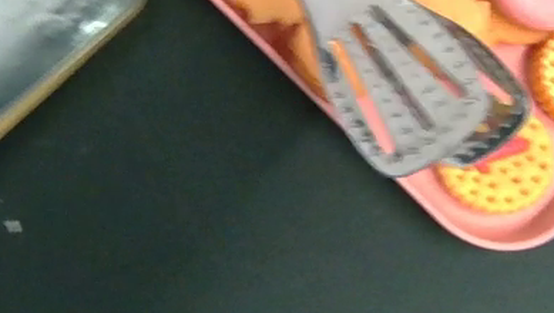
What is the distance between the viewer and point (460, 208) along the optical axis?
0.842ft

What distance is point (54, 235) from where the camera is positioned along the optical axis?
0.265 metres

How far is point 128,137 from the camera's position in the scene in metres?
0.273

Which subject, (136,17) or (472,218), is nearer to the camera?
(472,218)

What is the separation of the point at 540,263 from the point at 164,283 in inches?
5.96

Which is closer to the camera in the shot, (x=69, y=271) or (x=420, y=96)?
(x=420, y=96)

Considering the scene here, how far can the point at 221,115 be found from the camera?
273 millimetres

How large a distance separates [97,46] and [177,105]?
0.047m

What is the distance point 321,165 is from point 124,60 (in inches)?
4.00

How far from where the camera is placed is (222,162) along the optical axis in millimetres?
269

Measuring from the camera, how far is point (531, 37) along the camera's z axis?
0.264 metres

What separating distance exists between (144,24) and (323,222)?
0.122m

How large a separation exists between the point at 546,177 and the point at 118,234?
176 millimetres

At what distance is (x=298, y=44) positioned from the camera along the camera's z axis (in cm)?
26.3

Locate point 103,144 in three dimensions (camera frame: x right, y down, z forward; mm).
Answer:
(-77, -6, 272)

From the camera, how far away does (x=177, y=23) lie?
0.928 ft

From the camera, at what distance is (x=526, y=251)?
256mm

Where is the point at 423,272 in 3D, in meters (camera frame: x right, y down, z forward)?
(0.058, 0.046, 0.256)

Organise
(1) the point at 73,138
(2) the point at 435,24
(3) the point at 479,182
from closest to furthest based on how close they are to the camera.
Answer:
1. (2) the point at 435,24
2. (3) the point at 479,182
3. (1) the point at 73,138

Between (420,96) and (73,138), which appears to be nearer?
(420,96)

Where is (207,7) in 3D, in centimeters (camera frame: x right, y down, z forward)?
(-3.3, -7.0, 28.4)

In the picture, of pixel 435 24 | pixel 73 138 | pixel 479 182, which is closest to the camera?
pixel 435 24

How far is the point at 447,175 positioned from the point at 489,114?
60mm
